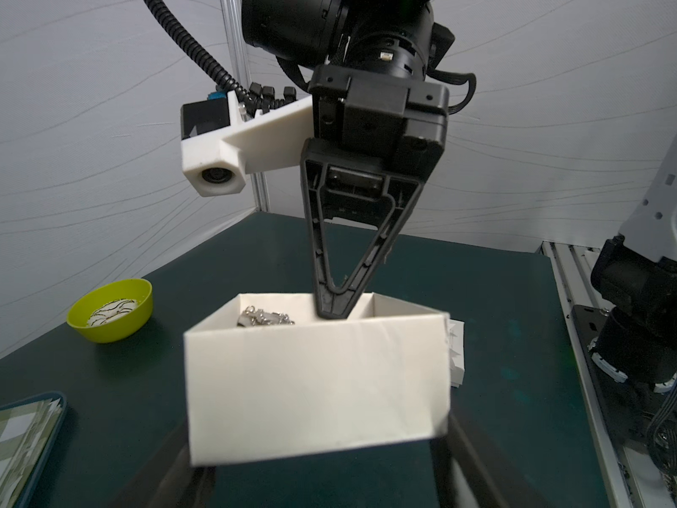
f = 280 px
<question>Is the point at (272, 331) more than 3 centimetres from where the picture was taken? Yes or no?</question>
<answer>Yes.</answer>
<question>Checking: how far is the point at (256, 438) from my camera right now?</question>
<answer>Approximately 6.6 centimetres.</answer>
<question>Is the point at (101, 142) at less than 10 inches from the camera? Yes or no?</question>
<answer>No.</answer>
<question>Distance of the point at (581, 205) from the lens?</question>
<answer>Approximately 56.8 centimetres.</answer>
